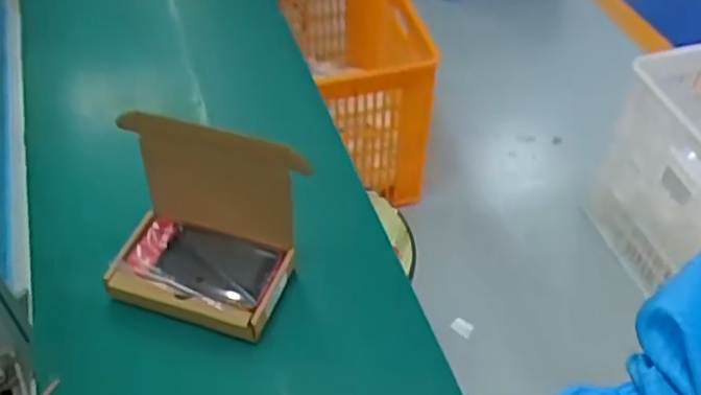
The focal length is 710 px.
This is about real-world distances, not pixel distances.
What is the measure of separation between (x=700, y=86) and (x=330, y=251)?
1.508 m

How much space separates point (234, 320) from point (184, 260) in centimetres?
7.2

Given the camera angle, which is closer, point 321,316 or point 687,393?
point 687,393

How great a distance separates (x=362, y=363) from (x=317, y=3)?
1.869m

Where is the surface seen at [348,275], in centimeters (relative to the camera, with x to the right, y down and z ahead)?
(-0.1, 6.5, 59.6)

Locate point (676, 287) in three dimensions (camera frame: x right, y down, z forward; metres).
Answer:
(0.161, 0.045, 0.353)

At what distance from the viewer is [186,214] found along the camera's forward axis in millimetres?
613

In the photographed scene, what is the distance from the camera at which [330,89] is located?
170.3 cm

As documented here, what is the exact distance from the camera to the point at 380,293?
1.986ft

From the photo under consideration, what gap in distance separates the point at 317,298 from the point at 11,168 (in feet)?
1.051

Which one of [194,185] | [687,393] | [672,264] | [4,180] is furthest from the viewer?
[672,264]

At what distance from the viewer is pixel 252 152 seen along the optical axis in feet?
1.797

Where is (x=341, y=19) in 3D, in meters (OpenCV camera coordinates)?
(-0.029, -0.590, 2.365)

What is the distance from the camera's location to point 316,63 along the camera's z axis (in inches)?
93.50

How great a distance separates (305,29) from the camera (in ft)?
7.639

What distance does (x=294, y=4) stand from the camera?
2370 mm

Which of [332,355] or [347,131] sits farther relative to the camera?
[347,131]

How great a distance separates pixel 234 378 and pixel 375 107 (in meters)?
1.145

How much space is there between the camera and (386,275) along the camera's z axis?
1.965 feet

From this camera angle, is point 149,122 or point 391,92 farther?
point 391,92

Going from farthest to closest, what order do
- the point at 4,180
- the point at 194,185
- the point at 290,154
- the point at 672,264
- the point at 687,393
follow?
1. the point at 672,264
2. the point at 4,180
3. the point at 194,185
4. the point at 290,154
5. the point at 687,393

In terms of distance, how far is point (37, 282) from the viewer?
1.969 feet

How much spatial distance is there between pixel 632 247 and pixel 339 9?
1.171m
